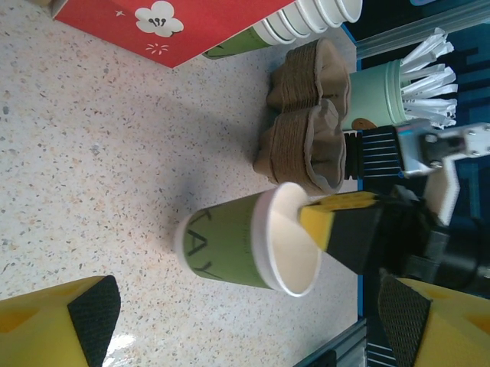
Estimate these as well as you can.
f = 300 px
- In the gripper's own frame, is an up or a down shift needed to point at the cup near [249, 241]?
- Down
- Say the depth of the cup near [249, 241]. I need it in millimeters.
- 212 mm
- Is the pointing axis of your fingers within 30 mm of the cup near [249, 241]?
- No
